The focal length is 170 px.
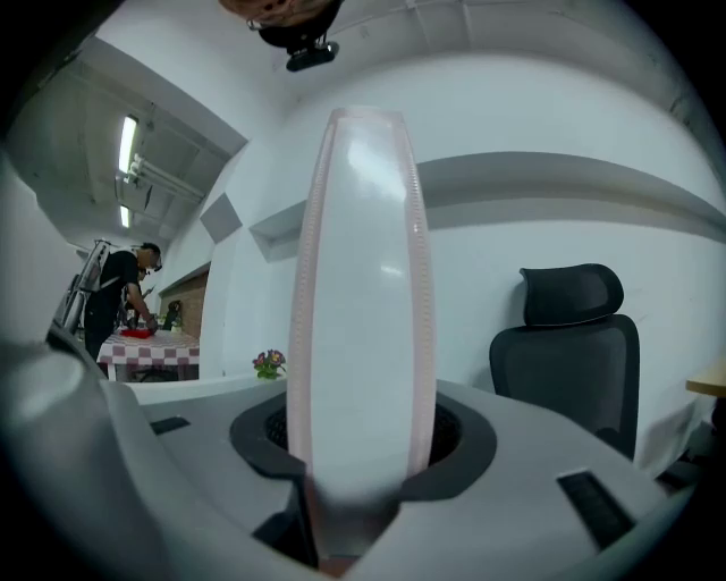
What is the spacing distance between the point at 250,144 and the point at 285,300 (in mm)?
981

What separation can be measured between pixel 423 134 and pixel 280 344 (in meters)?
1.00

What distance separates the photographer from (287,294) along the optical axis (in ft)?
2.47

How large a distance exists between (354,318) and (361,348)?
0.47 inches

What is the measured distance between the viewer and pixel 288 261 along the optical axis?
80.0cm

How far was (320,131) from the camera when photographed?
73.1 cm

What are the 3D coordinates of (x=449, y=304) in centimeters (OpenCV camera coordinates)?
(25.6, 4.6, 47.2)

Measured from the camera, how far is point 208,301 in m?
0.80

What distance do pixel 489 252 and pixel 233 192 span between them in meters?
1.15

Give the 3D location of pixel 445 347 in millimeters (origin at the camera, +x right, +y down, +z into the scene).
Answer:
(238, 170, 453)

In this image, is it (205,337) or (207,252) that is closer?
(205,337)

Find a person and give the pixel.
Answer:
(131,287)

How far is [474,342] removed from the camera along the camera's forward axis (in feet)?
1.39

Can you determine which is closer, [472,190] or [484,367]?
[484,367]

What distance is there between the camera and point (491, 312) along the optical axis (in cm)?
41.9

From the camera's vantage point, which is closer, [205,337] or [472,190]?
[472,190]

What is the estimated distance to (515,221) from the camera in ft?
1.39

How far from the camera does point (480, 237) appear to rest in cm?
46.7
